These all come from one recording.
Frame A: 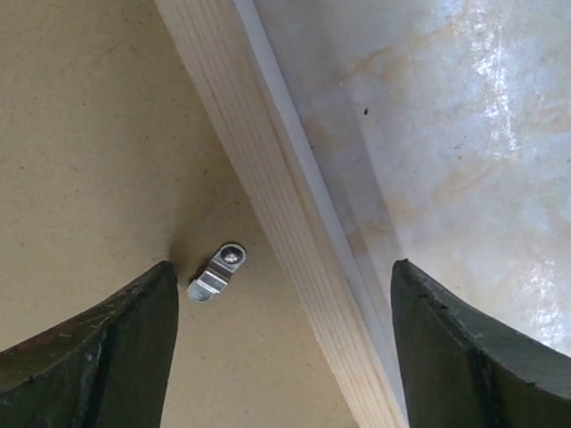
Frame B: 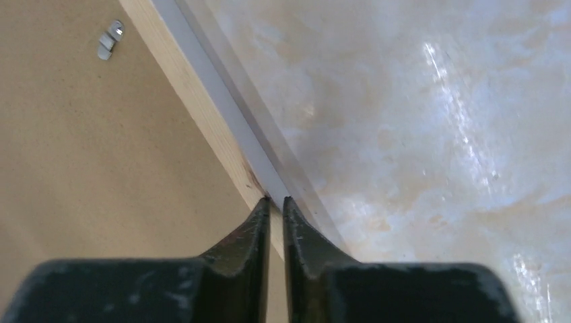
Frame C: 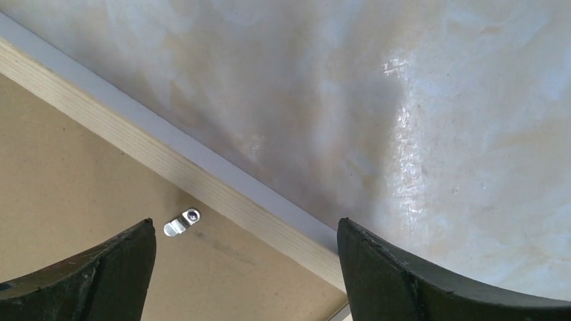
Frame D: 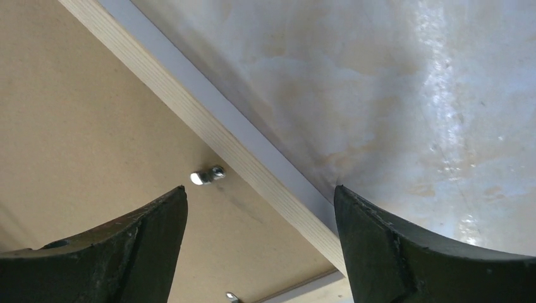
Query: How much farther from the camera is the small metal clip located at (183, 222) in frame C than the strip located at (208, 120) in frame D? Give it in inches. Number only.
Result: 1.6
